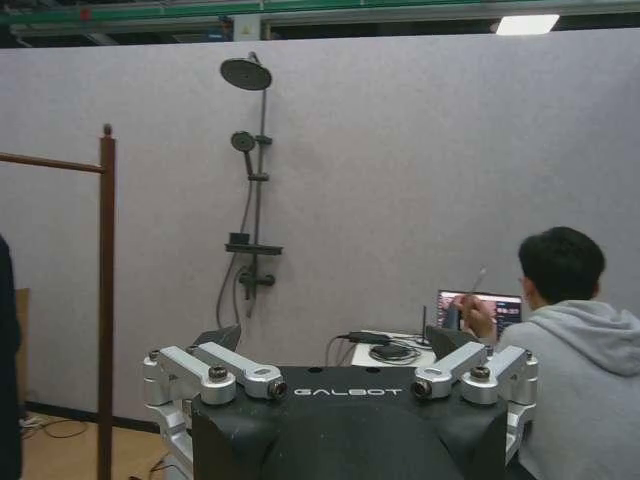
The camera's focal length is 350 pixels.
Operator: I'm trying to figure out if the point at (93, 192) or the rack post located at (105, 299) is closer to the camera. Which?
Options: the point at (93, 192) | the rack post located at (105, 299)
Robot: the rack post located at (105, 299)
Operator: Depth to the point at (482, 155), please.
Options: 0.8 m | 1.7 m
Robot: 1.7 m
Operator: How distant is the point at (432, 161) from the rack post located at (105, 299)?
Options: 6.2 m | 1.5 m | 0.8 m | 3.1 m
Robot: 1.5 m
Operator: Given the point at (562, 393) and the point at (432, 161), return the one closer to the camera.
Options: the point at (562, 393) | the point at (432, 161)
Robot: the point at (562, 393)
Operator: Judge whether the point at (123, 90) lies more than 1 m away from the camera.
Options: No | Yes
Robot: Yes
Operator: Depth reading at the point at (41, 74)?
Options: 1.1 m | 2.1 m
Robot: 2.1 m
